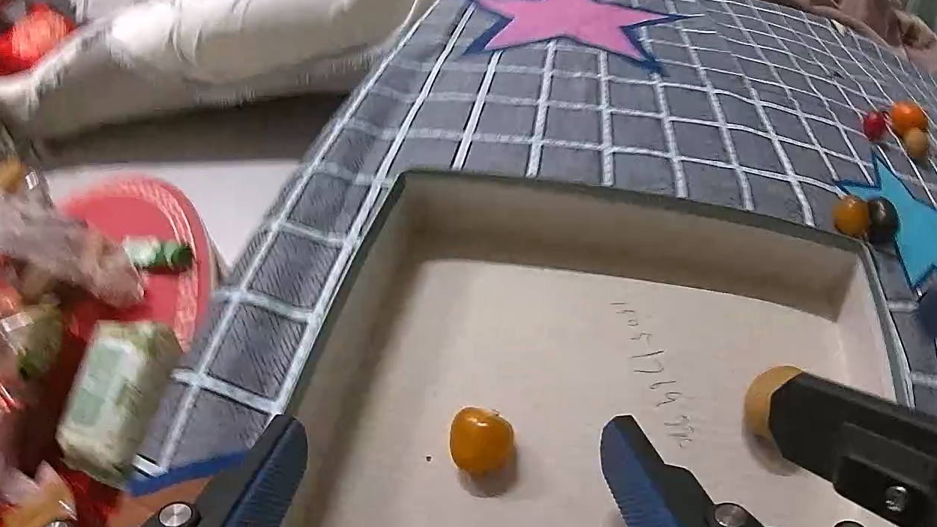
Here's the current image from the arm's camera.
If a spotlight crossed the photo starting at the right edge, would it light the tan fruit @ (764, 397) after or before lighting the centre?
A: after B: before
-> B
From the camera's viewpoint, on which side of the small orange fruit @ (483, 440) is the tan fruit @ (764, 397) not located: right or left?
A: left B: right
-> A
